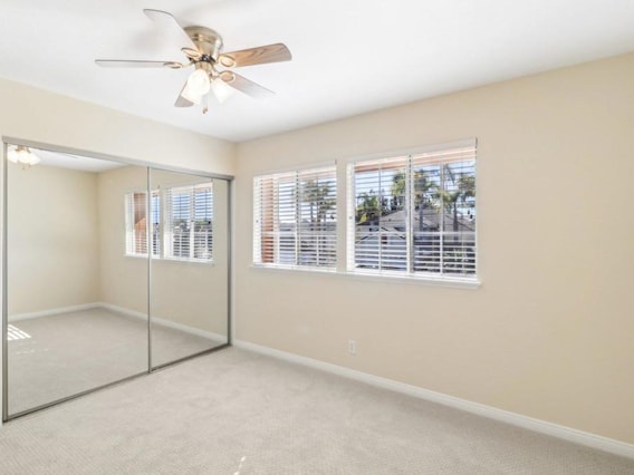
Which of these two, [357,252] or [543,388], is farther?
[357,252]

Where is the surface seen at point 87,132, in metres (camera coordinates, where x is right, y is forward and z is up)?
(-1.99, 3.04, 0.92)

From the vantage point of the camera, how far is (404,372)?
3031 millimetres

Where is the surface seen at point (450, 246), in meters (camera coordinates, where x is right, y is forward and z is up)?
(1.10, 2.81, -0.08)

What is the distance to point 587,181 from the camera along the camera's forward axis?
2245mm

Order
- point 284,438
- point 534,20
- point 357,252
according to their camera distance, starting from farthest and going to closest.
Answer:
1. point 357,252
2. point 284,438
3. point 534,20

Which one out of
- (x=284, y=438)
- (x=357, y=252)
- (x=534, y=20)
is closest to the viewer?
(x=534, y=20)

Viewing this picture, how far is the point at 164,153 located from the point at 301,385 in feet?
8.90

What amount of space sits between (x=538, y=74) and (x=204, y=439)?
3452 millimetres

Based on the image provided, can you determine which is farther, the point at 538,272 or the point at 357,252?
the point at 357,252

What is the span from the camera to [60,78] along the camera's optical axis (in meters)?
2.60

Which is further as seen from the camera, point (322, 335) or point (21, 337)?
point (322, 335)

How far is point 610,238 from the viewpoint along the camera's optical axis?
2.18 m

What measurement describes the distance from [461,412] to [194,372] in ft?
8.23

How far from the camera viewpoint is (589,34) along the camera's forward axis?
1.93 m

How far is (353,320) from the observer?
132 inches

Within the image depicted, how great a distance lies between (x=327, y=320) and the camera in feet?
11.6

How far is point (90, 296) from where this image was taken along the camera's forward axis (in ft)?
10.7

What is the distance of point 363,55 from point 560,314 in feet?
7.23

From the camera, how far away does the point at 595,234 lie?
7.29ft

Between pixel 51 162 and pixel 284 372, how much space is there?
2.79m

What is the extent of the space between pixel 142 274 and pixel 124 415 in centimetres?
134

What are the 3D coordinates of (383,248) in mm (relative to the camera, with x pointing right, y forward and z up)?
(619, 3183, -99)
